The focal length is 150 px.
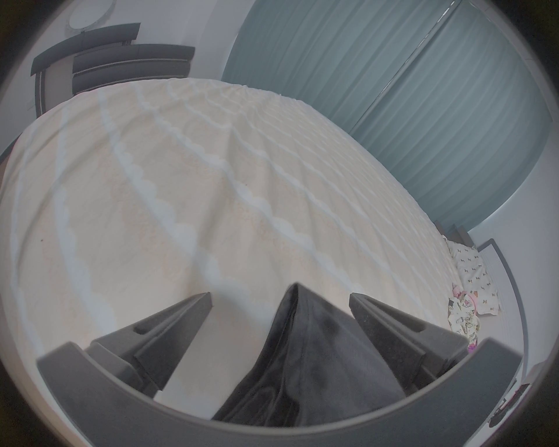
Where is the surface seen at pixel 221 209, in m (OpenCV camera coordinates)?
(-0.050, -0.012, 0.125)

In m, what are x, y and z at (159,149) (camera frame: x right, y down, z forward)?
(-0.132, -0.082, 0.130)

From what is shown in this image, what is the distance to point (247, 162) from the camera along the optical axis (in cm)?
17.9

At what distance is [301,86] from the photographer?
112.9 cm

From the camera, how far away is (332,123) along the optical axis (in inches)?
33.95

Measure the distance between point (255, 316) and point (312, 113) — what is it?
0.96 m

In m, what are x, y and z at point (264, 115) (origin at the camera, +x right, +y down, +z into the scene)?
(-0.037, -0.271, 0.330)

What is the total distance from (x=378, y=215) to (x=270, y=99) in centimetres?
56.2

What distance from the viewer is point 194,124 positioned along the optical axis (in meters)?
0.19

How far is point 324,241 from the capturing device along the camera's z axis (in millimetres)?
165

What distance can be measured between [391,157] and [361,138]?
0.32 meters

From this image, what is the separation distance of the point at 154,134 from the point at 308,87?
157.2cm

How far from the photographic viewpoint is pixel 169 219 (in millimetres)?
100

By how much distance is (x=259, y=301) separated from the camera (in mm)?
99

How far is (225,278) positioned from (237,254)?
0.02 m

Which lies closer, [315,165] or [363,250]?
[363,250]

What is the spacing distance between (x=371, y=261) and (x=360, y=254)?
2.5 centimetres

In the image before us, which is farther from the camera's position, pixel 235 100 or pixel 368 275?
pixel 235 100

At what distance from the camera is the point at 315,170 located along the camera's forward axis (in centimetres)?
25.7

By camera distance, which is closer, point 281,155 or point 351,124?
point 281,155

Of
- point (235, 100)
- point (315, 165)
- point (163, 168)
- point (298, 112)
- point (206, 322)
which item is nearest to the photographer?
point (206, 322)

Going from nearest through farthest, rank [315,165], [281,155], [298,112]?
[281,155] → [315,165] → [298,112]

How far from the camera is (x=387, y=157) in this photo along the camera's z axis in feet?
3.67
